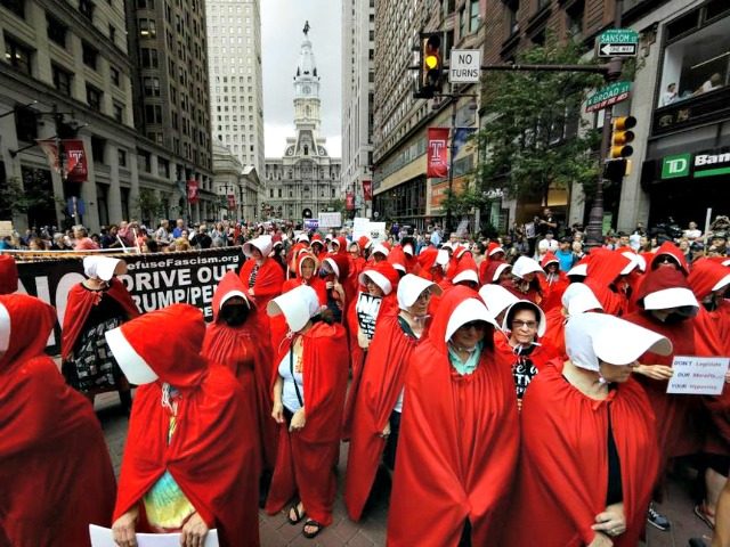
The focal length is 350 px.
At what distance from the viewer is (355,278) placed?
777cm

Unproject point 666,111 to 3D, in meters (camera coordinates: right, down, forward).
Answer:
(11.79, -6.35, 13.86)

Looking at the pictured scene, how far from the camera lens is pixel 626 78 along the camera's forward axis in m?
13.1

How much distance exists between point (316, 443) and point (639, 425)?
7.96 feet

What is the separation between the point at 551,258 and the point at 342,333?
561cm

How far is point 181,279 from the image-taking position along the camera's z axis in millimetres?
7355

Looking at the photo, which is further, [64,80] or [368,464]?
[64,80]

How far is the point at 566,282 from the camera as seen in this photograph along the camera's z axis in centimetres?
576

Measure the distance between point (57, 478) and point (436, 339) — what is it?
245cm

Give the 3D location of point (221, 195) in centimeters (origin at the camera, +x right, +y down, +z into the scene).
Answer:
(-3123, -1704, 7738)

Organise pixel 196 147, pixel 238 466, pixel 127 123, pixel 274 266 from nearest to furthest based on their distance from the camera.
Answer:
1. pixel 238 466
2. pixel 274 266
3. pixel 127 123
4. pixel 196 147

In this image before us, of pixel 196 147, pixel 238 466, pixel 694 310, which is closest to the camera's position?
pixel 238 466

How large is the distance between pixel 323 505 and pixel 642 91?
752 inches

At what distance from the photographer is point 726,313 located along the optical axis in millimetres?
3293

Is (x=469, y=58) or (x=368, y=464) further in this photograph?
(x=469, y=58)

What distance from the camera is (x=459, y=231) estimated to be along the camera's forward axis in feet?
54.7

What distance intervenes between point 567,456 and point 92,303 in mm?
4874

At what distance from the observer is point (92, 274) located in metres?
4.22

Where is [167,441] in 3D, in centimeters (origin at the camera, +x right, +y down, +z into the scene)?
(-115, 98, 206)

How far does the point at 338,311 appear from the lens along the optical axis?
5770mm

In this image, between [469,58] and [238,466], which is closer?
[238,466]

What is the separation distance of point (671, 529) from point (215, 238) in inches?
670

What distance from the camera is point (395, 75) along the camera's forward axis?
51.7 metres
